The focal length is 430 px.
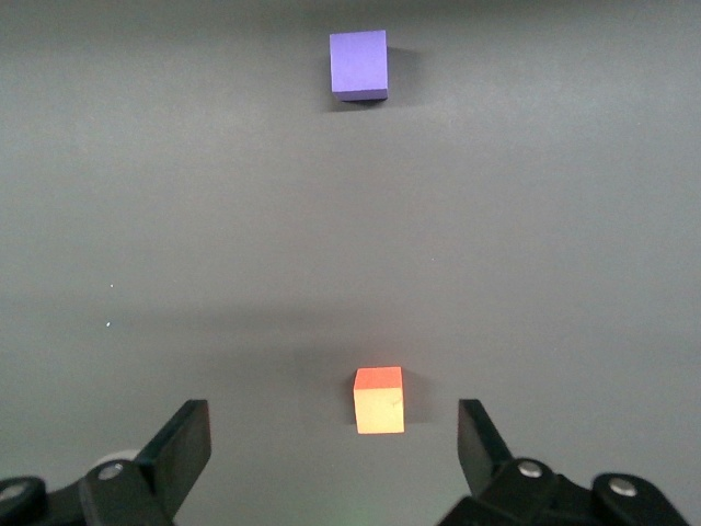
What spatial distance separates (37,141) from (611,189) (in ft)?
2.471

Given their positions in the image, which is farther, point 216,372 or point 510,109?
point 216,372

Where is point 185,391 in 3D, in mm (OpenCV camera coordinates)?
(-250, 189, 628)

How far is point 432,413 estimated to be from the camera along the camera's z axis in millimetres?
594

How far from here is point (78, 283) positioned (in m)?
0.610

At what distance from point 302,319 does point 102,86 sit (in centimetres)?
40.6

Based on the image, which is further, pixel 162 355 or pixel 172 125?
pixel 162 355

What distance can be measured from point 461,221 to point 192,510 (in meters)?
0.609

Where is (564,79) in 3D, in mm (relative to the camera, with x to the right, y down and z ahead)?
(249, -218, 494)

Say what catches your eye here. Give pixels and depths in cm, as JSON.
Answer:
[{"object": "orange block", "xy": [380, 400], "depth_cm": 53.4}, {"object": "purple block", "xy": [360, 65], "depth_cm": 46.1}]

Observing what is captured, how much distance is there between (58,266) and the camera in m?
0.608

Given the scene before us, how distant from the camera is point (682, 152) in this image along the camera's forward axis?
0.497m

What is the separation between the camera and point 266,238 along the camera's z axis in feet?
1.864

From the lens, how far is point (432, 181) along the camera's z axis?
532 millimetres

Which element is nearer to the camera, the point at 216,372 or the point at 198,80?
the point at 198,80

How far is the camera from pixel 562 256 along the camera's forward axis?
0.534 metres

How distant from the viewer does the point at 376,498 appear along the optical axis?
2.067ft

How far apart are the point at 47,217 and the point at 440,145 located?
552mm
